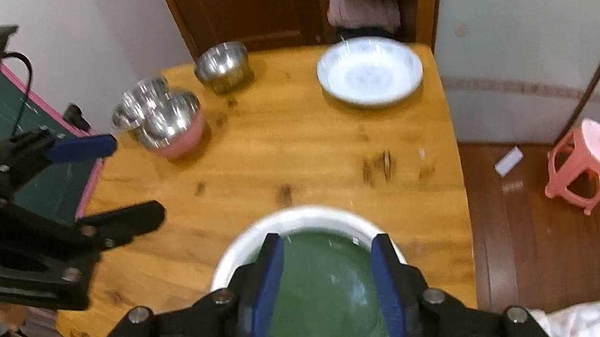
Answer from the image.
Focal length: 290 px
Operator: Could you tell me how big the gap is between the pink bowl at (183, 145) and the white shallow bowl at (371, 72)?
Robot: 19.7 cm.
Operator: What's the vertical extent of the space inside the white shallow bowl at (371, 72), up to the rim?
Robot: 2.4 cm.
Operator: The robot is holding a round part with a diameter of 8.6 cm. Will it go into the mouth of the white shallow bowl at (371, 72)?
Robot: Yes.
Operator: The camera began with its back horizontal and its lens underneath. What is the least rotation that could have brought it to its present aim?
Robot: 36 deg.
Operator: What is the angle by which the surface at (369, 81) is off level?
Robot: 1 deg.
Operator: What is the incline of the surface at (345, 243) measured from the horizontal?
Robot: 4 deg.
